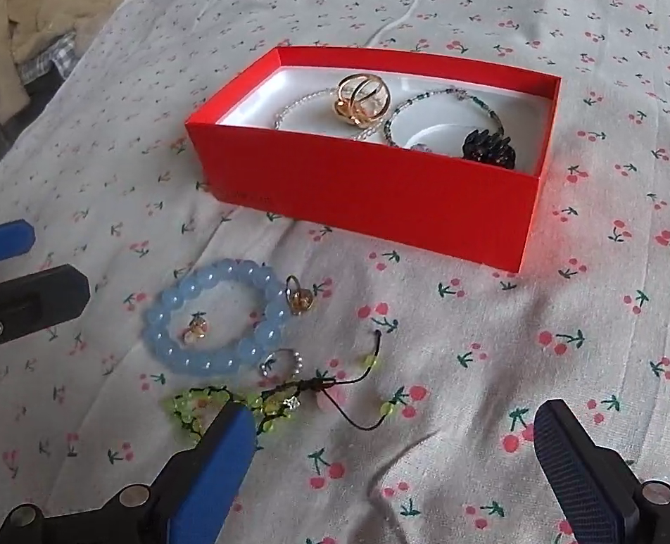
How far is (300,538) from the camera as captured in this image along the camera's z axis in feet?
0.433

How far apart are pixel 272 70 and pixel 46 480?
0.267 m

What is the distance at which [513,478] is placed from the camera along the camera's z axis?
0.430ft

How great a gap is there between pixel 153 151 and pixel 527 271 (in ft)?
0.874

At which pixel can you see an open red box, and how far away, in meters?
(366, 178), 0.183 meters

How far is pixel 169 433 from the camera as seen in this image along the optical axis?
16.9 centimetres

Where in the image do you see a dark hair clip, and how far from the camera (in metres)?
(489, 150), 0.166 metres

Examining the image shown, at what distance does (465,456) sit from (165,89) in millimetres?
396

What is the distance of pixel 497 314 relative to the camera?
0.571 ft

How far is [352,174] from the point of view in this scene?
0.609ft

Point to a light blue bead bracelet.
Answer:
[169, 322]

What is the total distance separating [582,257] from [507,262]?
1.47 inches

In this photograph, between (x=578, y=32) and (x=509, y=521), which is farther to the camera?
(x=578, y=32)

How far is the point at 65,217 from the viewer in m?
0.286

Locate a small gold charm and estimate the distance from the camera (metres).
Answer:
[300, 299], 0.202 metres

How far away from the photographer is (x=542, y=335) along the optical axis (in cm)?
16.1

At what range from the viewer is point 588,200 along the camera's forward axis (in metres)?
0.199

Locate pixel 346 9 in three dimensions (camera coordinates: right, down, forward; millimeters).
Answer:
(3, -272, 392)

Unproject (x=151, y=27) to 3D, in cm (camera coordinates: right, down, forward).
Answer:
(-29.1, -37.0, 54.5)

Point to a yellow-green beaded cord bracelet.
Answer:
(281,396)

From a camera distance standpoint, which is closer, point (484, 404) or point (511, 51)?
point (484, 404)

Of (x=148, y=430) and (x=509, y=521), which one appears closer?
(x=509, y=521)
